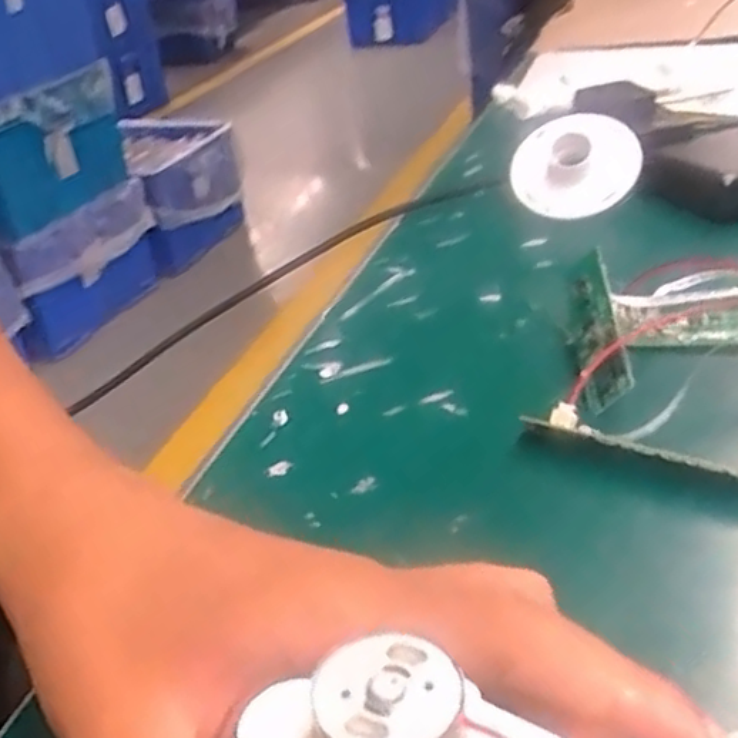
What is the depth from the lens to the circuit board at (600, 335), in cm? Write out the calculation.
Edge pixels: (587, 255), (610, 406)
Actual size across the view ≈ 6.1 cm
Apparent size = √((610 − 587)² + (406 − 255)²) = 153 px
Focal length ≈ 900 px
Distance = focal length × actual size / apparent size = 900 × 6.1 / 153 = 35.9 cm
